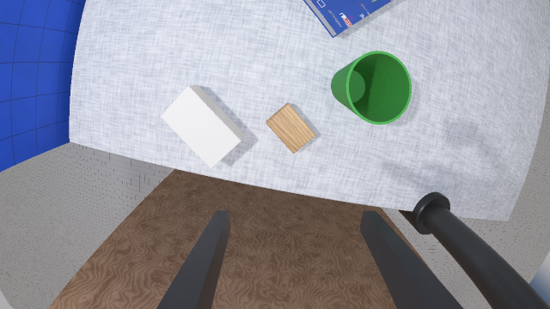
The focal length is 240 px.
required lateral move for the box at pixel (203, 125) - Left.
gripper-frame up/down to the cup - Up 2.0 inches.
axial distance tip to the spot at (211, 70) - 11.0 inches.
